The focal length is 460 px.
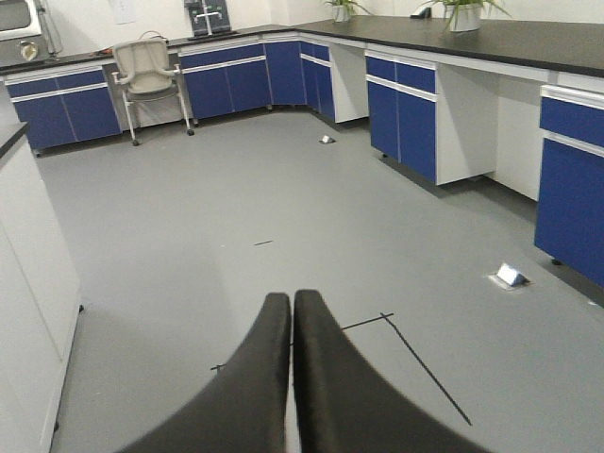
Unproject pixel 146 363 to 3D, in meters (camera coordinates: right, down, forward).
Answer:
(-0.483, 0.533, 1.571)

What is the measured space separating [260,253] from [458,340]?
958 millimetres

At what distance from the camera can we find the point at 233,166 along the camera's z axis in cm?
329.8

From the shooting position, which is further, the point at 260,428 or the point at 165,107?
the point at 165,107

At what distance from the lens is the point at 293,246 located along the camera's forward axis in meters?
2.163

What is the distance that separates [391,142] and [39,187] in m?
1.866

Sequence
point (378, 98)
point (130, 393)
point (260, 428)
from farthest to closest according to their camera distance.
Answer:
point (378, 98) > point (130, 393) > point (260, 428)

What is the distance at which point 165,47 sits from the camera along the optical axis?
389.6 cm

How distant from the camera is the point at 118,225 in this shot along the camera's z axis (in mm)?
2646

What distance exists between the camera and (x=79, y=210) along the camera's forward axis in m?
2.909

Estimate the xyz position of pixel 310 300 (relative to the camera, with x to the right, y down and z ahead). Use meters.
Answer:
(0.005, 0.023, 0.110)

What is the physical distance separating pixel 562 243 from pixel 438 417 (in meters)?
0.796

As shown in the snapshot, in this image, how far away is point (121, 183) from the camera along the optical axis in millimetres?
3272

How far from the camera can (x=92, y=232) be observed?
8.520ft

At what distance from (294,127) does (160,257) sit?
2.096 meters

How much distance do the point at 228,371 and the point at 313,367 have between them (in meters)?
0.015

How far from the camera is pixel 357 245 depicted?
210.0cm

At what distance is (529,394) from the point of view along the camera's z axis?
1279 mm

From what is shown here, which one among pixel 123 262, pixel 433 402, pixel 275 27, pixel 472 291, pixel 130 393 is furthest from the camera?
pixel 275 27

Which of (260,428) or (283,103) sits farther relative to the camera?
(283,103)

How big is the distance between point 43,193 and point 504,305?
170.0 centimetres

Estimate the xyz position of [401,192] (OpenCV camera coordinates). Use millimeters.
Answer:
(606, -72, 2541)

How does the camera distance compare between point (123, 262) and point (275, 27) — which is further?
point (275, 27)
